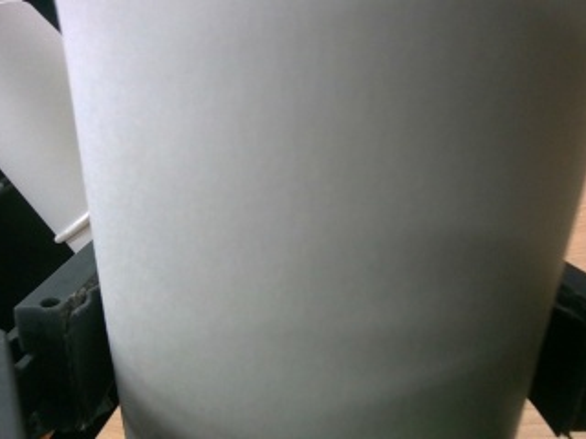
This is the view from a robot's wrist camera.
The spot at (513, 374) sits 6.3 cm from the camera.
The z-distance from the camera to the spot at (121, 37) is 4.4 cm.
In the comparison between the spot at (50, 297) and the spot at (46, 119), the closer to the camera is the spot at (50, 297).
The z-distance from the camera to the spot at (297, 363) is 5.4 cm.
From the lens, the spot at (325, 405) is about 5.6 cm away.
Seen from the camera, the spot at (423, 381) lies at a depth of 5.6 cm.
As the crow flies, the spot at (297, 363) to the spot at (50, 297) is 4.3 cm.
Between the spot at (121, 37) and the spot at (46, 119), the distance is 18.7 cm.
